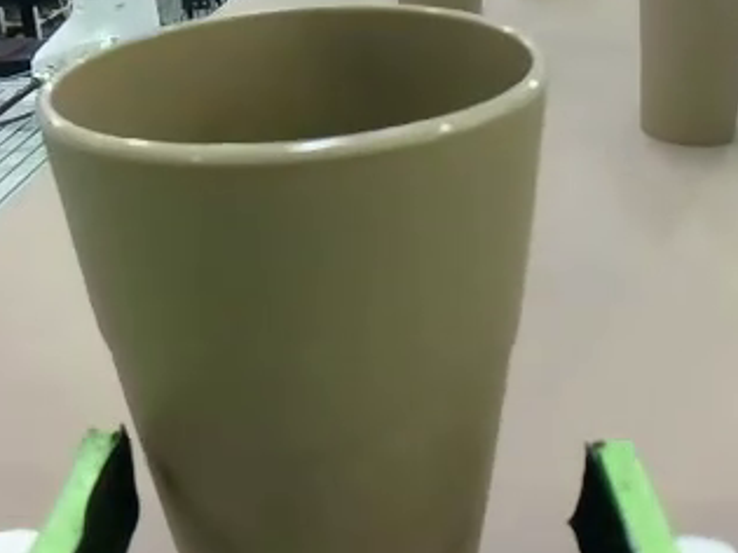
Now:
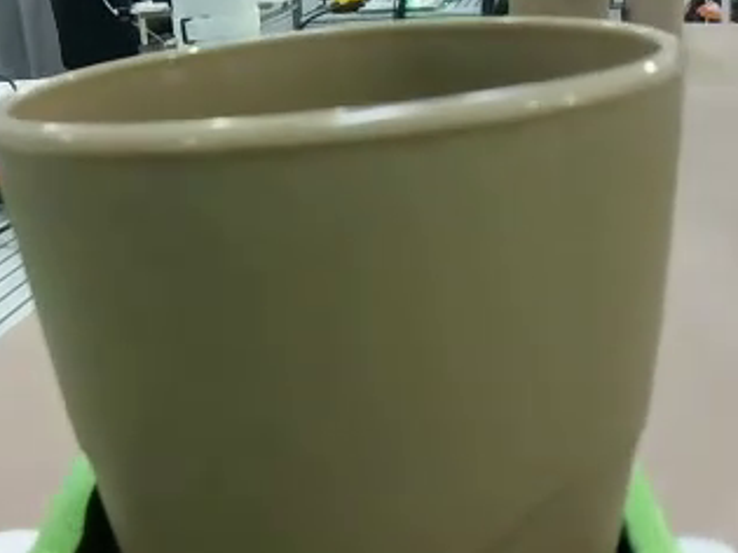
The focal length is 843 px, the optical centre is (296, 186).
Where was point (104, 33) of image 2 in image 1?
out of view
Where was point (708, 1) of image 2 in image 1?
out of view
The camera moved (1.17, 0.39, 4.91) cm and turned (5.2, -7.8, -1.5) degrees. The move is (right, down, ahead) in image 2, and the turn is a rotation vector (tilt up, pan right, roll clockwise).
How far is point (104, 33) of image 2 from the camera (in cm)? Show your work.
Match in image 1: out of view, so can't triangulate
Depth: about 312.6 cm
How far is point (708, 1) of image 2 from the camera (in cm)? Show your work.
Match in image 1: out of view, so can't triangulate
Depth: about 472.5 cm
